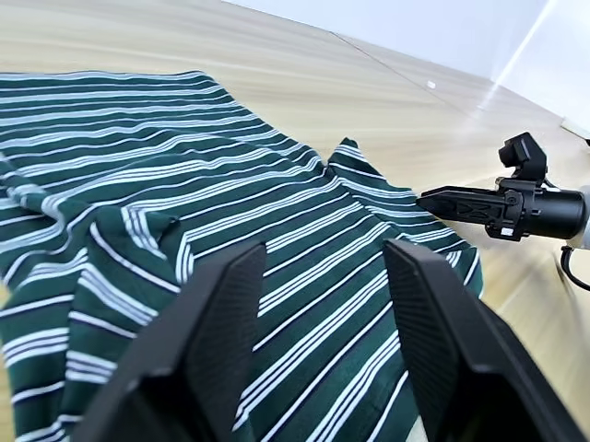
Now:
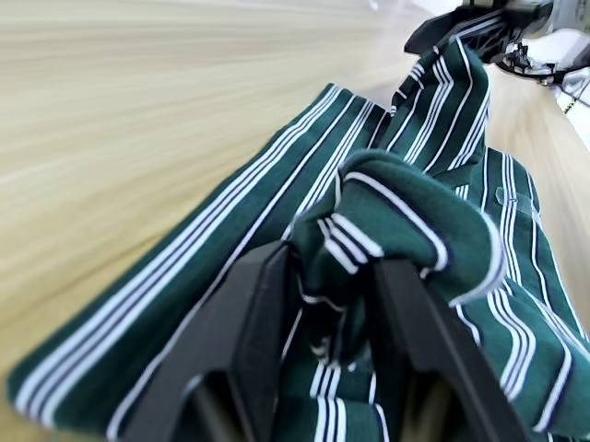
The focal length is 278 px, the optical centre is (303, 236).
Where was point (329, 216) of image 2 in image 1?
moved
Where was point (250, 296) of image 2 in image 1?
on the gripper
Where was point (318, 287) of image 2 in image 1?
moved
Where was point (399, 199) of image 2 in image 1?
moved
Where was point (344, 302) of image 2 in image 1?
moved
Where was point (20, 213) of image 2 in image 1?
out of view
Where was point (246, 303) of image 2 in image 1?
on the gripper
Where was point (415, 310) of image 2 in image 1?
on the gripper
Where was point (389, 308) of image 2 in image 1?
on the gripper
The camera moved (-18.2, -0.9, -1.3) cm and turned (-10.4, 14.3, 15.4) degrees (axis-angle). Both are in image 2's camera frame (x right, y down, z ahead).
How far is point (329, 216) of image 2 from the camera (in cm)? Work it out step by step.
Match in image 1: it moved, so can't triangulate
Depth ≈ 8.9 cm
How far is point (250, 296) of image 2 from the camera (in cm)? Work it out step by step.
Match in image 1: it moves with the camera, so can't triangulate
Depth ≈ 6.4 cm
